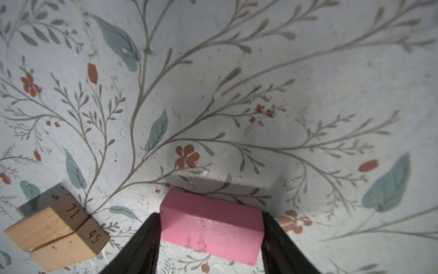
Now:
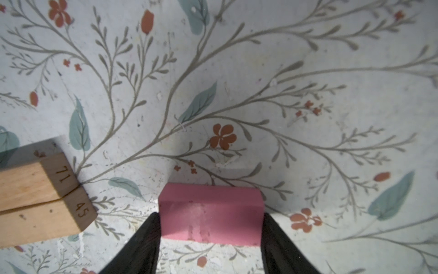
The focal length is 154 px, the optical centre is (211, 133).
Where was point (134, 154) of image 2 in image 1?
[120, 185]
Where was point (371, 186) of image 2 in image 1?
[358, 178]
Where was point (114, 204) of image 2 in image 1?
[119, 227]
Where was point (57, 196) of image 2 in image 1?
[71, 230]
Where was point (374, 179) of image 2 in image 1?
[360, 169]
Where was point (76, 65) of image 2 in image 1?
[55, 123]
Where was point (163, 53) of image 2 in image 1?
[113, 95]
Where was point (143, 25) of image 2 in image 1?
[91, 77]
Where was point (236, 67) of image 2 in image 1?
[177, 91]
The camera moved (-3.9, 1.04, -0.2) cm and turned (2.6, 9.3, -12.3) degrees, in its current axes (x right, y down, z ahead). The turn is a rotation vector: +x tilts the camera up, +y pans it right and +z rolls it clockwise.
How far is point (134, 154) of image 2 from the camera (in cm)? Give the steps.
Match in image 1: (120, 185)
Lens distortion: small
Corrected for the turn = (120, 185) rotated by (-2.6, -9.3, 12.3) degrees = (69, 174)
Shift in x = 69 − 134 = -65 px
Pixels from centre = 69 − 211 = -142 px
Depth = (focal length × move right − pixels from centre × move ahead) / shift = (154 × (-3.9) − (-142) × (-0.2)) / (-65) = (-600.6 − 28.4) / (-65) = -629 / (-65) = 9.7 cm
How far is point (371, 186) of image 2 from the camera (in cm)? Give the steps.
Match in image 1: (358, 178)
Lens distortion: small
Corrected for the turn = (358, 178) rotated by (-2.6, -9.3, 12.3) degrees = (307, 205)
Shift in x = 307 − 371 = -64 px
Pixels from centre = 307 − 211 = 96 px
Depth = (focal length × move right − pixels from centre × move ahead) / shift = (154 × (-3.9) − 96 × (-0.2)) / (-64) = (-600.6 − (-19.2)) / (-64) = -581.4 / (-64) = 9.1 cm
